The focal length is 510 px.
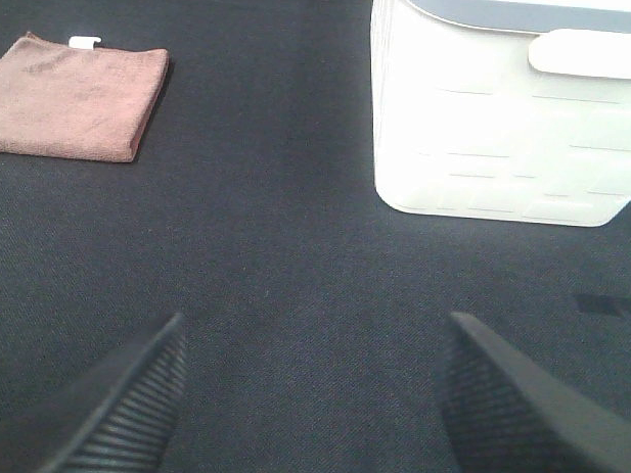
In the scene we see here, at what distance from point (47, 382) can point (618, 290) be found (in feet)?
1.441

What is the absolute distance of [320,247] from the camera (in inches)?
17.13

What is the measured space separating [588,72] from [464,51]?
0.074m

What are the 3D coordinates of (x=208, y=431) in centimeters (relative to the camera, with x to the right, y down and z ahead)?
(-7.0, 12.8, 34.1)

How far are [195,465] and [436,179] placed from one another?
0.272 meters

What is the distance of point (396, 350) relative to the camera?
0.383m

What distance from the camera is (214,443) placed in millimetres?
337

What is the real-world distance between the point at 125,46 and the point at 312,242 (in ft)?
1.141

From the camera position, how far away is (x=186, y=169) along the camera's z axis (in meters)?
0.481

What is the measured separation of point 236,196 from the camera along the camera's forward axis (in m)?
0.464

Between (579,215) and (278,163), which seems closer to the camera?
(579,215)

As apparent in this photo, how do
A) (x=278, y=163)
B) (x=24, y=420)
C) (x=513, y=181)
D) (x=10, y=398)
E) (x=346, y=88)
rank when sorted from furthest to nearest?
(x=346, y=88) → (x=278, y=163) → (x=513, y=181) → (x=10, y=398) → (x=24, y=420)

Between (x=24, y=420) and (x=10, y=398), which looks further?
(x=10, y=398)

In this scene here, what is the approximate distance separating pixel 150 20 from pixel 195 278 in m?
0.382

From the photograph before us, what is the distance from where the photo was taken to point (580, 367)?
0.383 metres

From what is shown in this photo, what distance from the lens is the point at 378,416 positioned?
1.160 feet

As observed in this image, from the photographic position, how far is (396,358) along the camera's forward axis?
37.9cm

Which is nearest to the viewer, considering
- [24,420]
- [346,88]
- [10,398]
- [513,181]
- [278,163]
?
[24,420]

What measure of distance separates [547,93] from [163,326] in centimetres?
31.3

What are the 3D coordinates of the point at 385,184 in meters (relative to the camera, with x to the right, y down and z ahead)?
(0.061, -0.046, 0.450)

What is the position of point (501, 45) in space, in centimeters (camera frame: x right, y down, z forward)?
(11.2, -11.5, 30.8)

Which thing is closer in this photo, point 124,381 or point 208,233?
point 124,381

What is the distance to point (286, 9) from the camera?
658 mm
